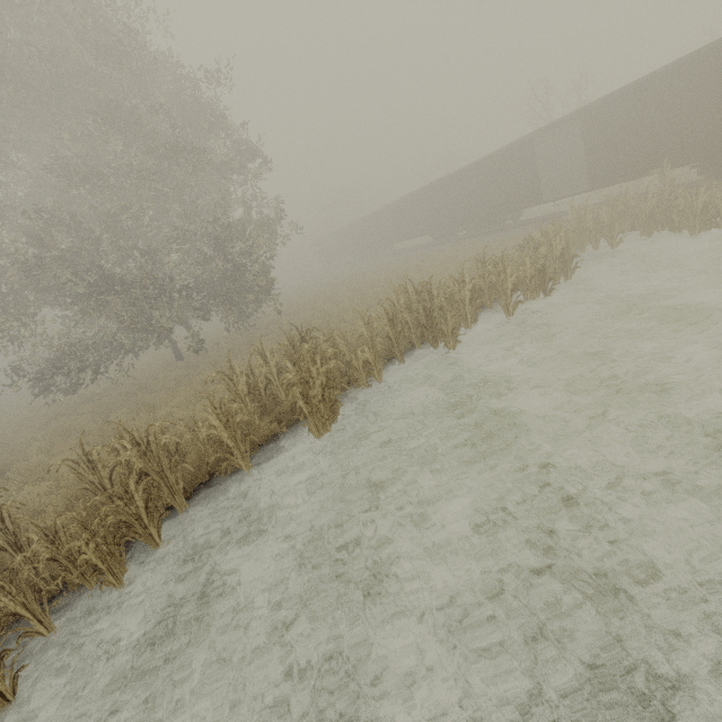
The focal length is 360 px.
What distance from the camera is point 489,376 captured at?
8.22m

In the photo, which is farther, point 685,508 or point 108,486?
point 108,486

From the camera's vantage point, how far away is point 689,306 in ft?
27.4

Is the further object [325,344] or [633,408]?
[325,344]

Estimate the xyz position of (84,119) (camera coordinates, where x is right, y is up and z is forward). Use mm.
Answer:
(-11010, 9620, 14352)

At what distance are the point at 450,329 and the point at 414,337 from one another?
1406 millimetres

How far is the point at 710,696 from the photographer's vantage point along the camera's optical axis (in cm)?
273

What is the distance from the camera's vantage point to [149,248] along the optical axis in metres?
15.6

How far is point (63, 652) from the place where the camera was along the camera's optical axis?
187 inches

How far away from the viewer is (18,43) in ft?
38.9

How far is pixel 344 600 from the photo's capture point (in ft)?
14.2

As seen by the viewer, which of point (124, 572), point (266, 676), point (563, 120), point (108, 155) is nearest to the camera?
point (266, 676)

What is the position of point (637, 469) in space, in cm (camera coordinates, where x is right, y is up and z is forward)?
(369, -145, 480)

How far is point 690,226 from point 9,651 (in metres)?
18.5

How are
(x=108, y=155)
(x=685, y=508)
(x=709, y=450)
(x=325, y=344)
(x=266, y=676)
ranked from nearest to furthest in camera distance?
(x=266, y=676), (x=685, y=508), (x=709, y=450), (x=325, y=344), (x=108, y=155)

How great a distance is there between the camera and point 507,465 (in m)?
5.60

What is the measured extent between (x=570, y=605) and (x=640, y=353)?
5677 mm

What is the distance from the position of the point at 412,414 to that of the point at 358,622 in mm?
4227

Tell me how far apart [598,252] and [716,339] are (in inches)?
349

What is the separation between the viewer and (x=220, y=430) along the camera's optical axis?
6.54 meters

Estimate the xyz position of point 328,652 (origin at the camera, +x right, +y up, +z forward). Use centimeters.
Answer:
(-34, -311, 385)

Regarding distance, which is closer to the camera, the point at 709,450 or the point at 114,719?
the point at 114,719

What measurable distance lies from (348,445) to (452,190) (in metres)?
25.0
